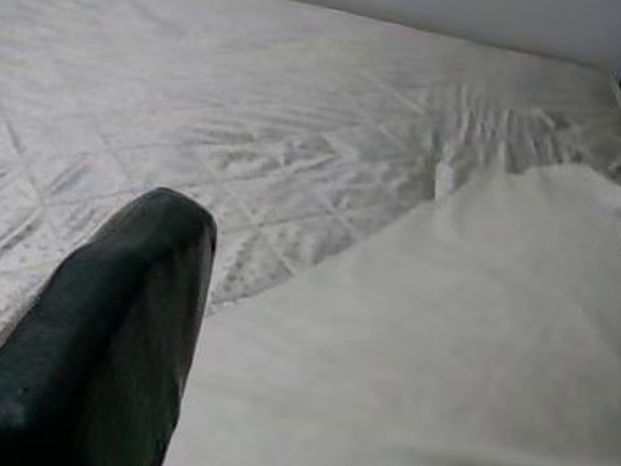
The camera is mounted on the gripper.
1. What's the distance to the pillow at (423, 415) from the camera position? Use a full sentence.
In camera coordinates, the pillow at (423, 415) has a depth of 0.351 m.
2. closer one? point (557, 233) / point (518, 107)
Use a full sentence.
Between point (557, 233) and point (518, 107), the one closer to the camera is point (557, 233).
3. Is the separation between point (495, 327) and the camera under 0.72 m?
Yes
